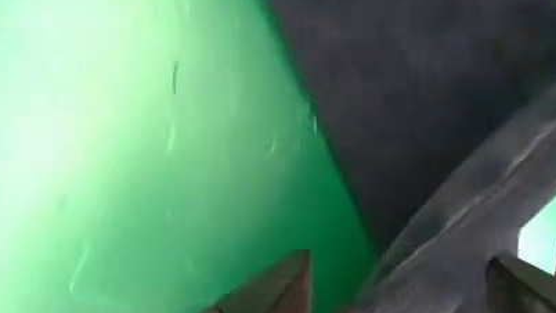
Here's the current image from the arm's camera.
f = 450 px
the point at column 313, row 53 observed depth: 18.5 cm
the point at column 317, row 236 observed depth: 18.1 cm
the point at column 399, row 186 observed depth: 18.3 cm
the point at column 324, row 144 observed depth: 18.6 cm
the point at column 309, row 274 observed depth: 9.8 cm
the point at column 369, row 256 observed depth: 18.8 cm
